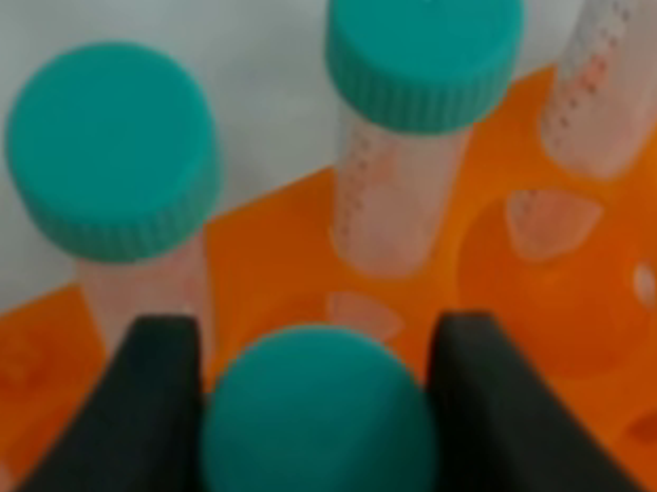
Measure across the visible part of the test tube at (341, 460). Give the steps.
Real span ≈ 1.9 cm
Opposite edges: (201, 460), (436, 460)
Span in the image = 436 - 201 = 235 px
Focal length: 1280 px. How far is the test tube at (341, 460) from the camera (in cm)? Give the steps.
Depth = focal length · real span / span in the image = 1280 · 1.9 / 235 = 10.3 cm
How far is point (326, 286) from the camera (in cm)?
18.4
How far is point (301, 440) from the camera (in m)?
0.105
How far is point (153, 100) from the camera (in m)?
0.133
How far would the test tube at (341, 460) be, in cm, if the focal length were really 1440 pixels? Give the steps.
Depth = focal length · real span / span in the image = 1440 · 1.9 / 235 = 11.6 cm
